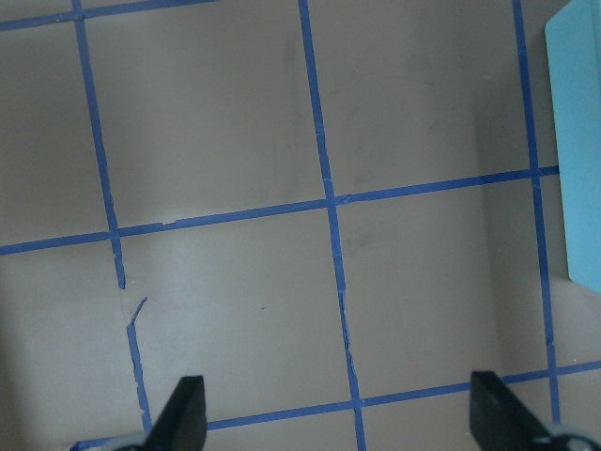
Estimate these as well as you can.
estimated depth of the spot at (258,13): 47.5 centimeters
lens-to-spot at (66,410) distance: 50.5 centimeters
the spot at (212,314) distance from lens: 50.2 centimeters
